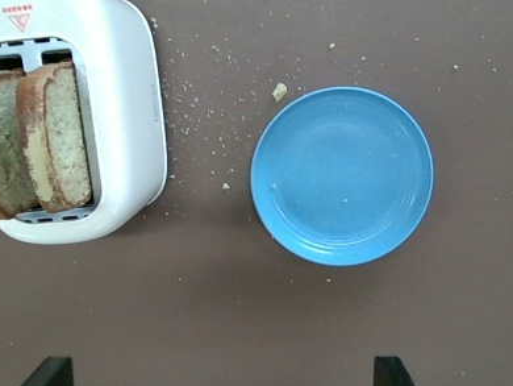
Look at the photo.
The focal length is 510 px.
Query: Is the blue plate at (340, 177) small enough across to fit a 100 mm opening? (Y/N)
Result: N
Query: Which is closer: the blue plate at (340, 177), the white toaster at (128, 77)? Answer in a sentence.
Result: Depth-wise, of the blue plate at (340, 177) and the white toaster at (128, 77), the nearer is the white toaster.
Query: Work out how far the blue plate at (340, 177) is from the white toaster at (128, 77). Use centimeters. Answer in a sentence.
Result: Between the blue plate at (340, 177) and the white toaster at (128, 77), the distance is 25.8 cm.
